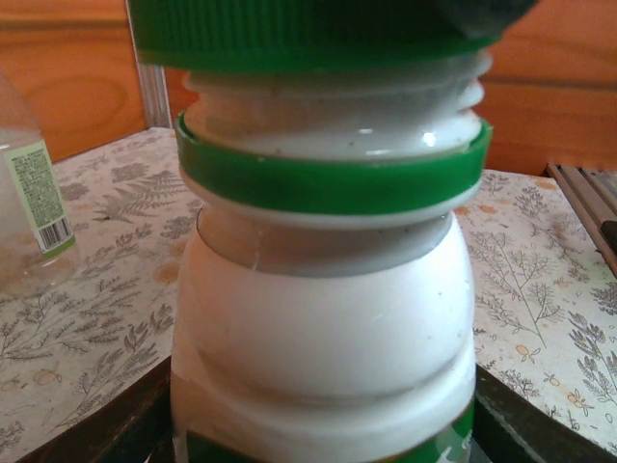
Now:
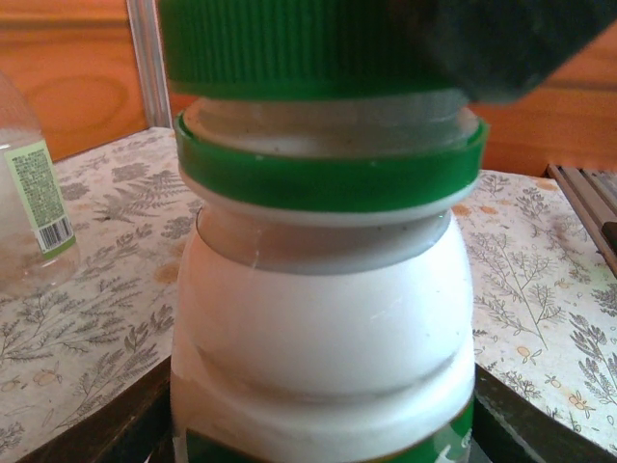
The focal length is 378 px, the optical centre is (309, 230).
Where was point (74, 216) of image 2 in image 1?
[74, 216]
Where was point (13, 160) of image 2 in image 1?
[13, 160]
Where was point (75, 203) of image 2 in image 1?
[75, 203]
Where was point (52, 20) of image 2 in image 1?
[51, 21]
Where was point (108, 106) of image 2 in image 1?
[107, 106]
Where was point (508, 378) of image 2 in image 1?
[507, 377]
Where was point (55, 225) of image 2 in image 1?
[54, 225]
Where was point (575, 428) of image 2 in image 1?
[573, 427]
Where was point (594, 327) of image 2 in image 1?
[593, 326]
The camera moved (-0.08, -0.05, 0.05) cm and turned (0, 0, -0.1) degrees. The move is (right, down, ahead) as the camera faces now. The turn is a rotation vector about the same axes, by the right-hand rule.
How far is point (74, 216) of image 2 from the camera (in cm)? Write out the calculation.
Match in image 1: (74, 216)
Lens distortion: small
With the camera's turn undone = (74, 216) rotated by (0, 0, 0.1) degrees = (74, 216)
Shift in x = 74 - 74 = 0 px, too small to triangulate
Estimated depth ≈ 41.2 cm
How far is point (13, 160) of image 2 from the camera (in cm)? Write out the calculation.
Match in image 1: (13, 160)
Lens distortion: small
With the camera's turn undone = (13, 160) rotated by (0, 0, 0.1) degrees = (13, 159)
Shift in y = 159 - 160 = -1 px, too small to triangulate
Estimated depth ≈ 25.3 cm
